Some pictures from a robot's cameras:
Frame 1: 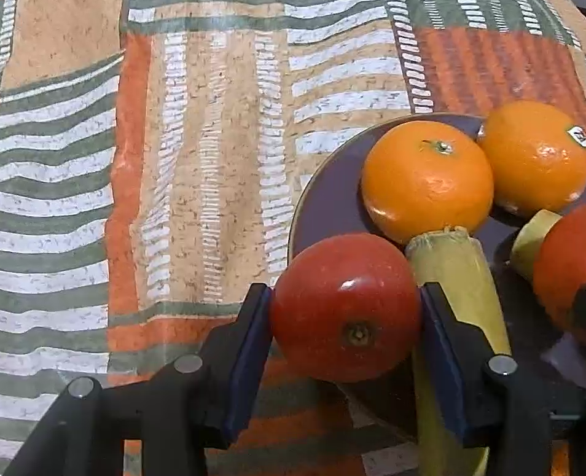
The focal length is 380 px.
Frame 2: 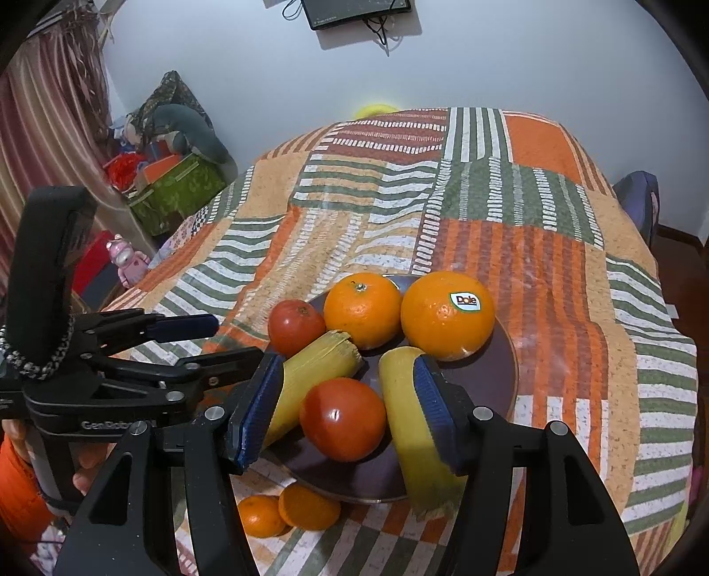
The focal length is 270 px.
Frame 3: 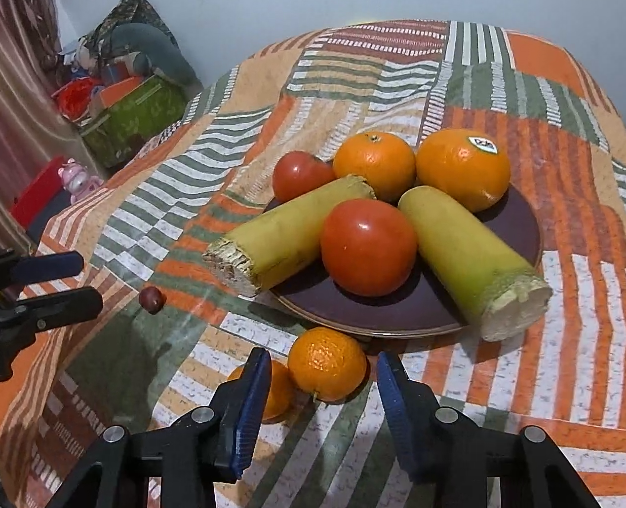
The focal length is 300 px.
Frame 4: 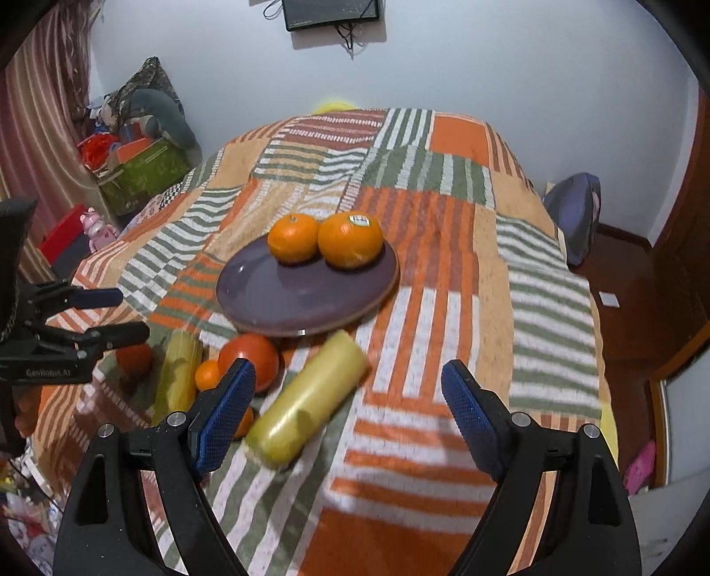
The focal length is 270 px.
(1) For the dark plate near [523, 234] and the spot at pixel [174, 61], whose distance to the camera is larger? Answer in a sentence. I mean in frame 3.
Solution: The spot at pixel [174, 61] is the farther one.
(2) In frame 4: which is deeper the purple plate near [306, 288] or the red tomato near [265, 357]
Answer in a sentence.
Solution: It would be the purple plate.
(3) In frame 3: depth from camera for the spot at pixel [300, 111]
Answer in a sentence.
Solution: I'd estimate 35.4cm.
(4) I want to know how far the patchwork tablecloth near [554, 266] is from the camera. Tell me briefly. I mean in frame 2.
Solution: 21.0cm or so.
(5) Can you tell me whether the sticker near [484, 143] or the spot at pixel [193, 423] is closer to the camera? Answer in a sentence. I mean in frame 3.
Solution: The spot at pixel [193, 423] is nearer the lens.
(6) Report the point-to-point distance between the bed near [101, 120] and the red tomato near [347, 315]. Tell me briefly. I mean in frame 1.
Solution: About 19.9cm apart.
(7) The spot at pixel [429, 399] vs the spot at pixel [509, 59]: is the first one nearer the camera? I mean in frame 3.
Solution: yep
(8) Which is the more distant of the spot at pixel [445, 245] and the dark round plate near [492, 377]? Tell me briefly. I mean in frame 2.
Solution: The spot at pixel [445, 245].
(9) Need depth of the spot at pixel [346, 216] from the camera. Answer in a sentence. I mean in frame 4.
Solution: I'd say 27.2cm.
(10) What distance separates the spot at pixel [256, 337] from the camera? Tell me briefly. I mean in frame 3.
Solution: Estimated at 17.8cm.
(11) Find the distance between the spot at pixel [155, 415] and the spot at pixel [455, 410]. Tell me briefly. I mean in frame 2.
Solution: About 11.0cm, straight-line.
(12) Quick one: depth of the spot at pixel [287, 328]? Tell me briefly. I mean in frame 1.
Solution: 10.6cm from the camera.
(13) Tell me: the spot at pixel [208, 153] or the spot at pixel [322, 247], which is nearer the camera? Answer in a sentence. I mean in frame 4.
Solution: The spot at pixel [322, 247] is the nearer one.
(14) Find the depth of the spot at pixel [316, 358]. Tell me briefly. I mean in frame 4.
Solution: Depth: 19.4cm.
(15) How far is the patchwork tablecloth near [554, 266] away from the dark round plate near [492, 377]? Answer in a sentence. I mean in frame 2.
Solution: They're about 14.3cm apart.
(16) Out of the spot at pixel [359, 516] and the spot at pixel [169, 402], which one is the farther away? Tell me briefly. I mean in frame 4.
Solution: Probably the spot at pixel [169, 402].
